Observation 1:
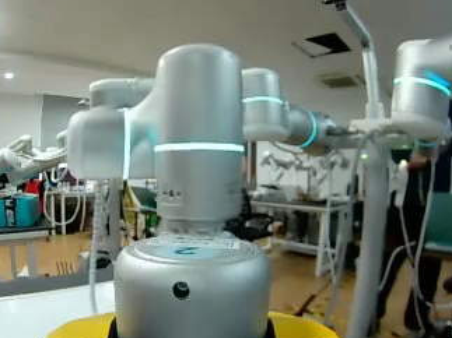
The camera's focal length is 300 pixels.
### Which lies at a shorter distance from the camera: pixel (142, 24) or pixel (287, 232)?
Pixel (142, 24)

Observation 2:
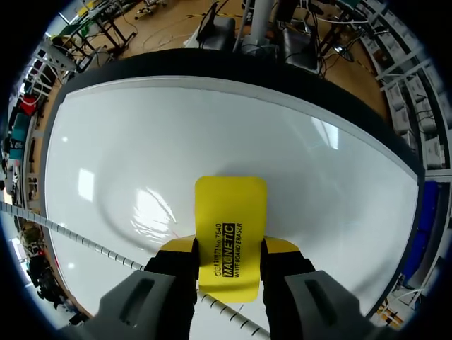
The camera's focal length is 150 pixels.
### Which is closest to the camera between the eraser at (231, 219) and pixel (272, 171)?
The eraser at (231, 219)

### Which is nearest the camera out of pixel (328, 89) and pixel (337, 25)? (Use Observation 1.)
Pixel (337, 25)

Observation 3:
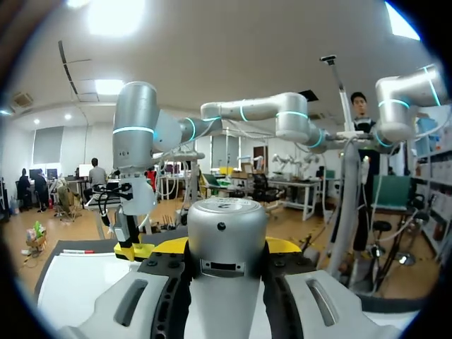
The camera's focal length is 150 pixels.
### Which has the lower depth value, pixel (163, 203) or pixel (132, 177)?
Pixel (132, 177)

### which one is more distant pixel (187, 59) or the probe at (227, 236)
Pixel (187, 59)

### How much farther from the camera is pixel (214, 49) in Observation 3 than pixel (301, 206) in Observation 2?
1.4 m

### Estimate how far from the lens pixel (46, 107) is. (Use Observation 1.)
About 4.2 m

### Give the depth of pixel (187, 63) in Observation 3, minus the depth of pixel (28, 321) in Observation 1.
1.4 m

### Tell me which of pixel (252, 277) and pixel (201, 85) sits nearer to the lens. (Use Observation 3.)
Pixel (252, 277)

